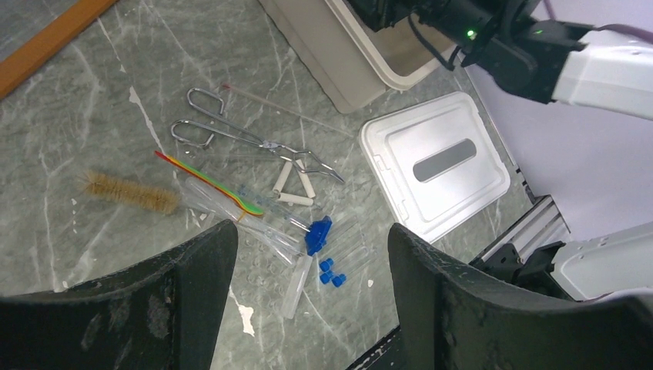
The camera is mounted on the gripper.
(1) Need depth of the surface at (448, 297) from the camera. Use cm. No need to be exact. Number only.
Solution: 8
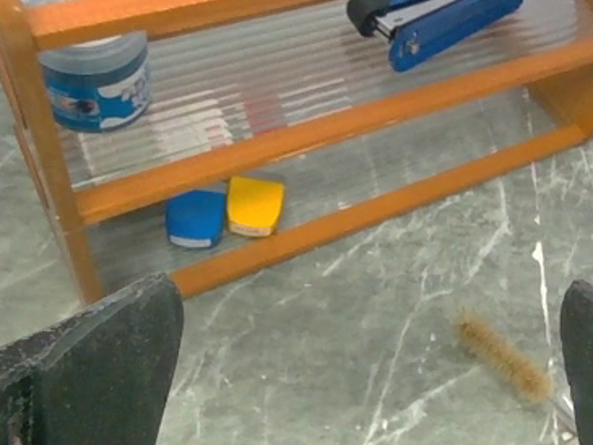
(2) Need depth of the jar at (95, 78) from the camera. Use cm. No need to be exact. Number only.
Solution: 40
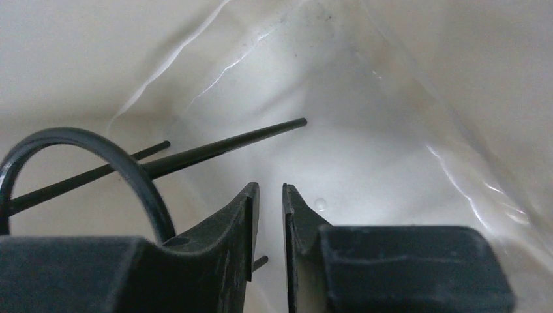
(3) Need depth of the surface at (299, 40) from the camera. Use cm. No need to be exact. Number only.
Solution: 19
